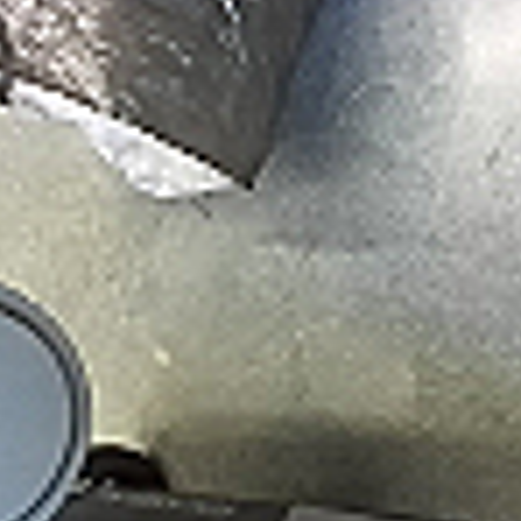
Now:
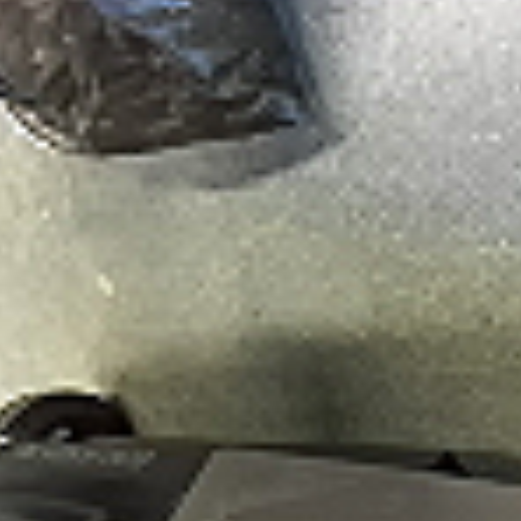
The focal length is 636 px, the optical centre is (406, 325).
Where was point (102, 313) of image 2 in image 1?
[153, 380]
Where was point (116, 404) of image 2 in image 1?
[154, 462]
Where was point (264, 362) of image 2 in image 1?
[301, 437]
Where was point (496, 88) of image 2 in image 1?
out of view
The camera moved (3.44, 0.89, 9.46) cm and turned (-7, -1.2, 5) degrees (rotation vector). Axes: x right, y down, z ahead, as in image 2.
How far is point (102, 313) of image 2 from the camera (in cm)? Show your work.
In image 1: (153, 380)
Lens distortion: small
With the camera's turn undone = (153, 380) rotated by (7, 1.2, -5) degrees = (172, 323)
Disparity in x = 172 − 102 = 70 px
Pixels from centre = 172 − 406 = -234 px
Depth = (focal length × move right − pixels from centre × move ahead) ÷ disparity = (636 × 3.44 − (-234) × 9.46) ÷ 70 = (2187.84 − (-2213.64)) ÷ 70 = 4401.48 ÷ 70 = 62.9 cm
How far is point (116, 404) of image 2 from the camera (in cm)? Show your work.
In image 1: (154, 462)
Lens distortion: small
With the camera's turn undone = (154, 462) rotated by (7, 1.2, -5) degrees = (183, 402)
Disparity in x = 183 − 116 = 67 px
Pixels from centre = 183 − 406 = -223 px
Depth = (focal length × move right − pixels from centre × move ahead) ÷ disparity = (636 × 3.44 − (-223) × 9.46) ÷ 67 = (2187.84 − (-2109.58)) ÷ 67 = 4297.42 ÷ 67 = 64.1 cm
